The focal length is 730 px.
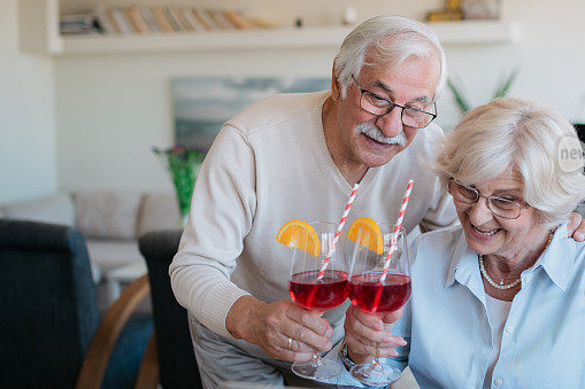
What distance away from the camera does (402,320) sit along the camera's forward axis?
5.19ft

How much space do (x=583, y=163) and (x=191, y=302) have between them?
878 mm

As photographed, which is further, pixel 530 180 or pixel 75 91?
pixel 75 91

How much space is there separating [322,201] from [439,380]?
52cm

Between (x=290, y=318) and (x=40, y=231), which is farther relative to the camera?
(x=40, y=231)

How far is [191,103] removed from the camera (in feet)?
19.5

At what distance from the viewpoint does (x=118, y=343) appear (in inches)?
117

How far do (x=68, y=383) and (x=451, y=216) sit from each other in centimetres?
160

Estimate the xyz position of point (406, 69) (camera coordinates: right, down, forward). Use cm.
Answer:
(24, -27, 154)

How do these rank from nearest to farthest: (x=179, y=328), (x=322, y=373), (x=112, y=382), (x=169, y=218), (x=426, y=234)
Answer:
(x=322, y=373) → (x=426, y=234) → (x=179, y=328) → (x=112, y=382) → (x=169, y=218)

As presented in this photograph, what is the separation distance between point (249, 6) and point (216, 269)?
439cm

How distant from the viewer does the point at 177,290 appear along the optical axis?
1690mm

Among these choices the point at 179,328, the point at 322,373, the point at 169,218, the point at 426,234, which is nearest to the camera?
the point at 322,373

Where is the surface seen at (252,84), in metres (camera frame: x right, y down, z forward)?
(-0.31, -0.87, 5.76)

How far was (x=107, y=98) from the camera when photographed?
627 centimetres

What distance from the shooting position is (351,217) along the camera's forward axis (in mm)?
1756

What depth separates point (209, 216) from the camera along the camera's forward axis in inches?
67.8

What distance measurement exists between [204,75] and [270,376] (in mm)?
4245

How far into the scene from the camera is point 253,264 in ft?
6.11

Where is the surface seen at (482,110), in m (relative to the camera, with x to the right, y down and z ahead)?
(0.39, -0.17, 1.48)

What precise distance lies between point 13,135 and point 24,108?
26cm

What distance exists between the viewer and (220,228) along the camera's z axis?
1.72 m

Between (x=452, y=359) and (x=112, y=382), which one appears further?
(x=112, y=382)
